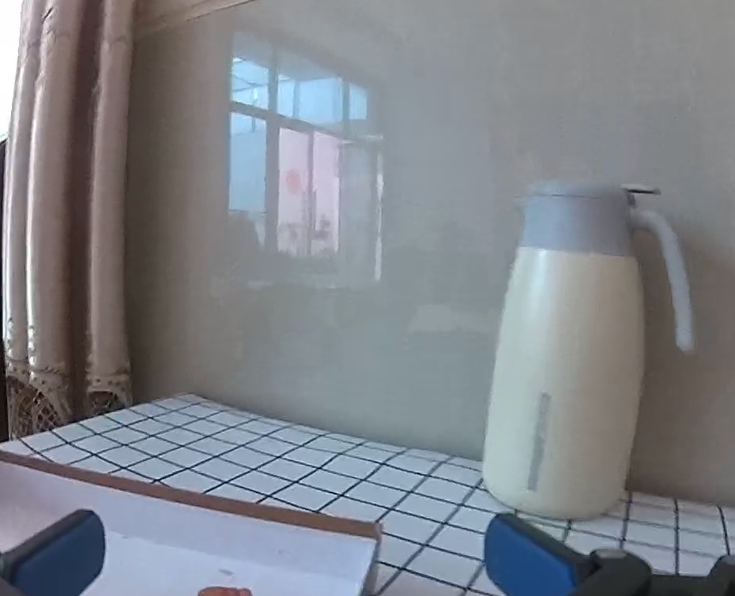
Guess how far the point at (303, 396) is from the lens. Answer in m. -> 0.688
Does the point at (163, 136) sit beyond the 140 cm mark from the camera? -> nope
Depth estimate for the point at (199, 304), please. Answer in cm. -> 75.9
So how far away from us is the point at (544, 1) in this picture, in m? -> 0.538
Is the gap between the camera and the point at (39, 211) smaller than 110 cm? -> yep
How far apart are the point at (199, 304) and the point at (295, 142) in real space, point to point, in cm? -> 25.0
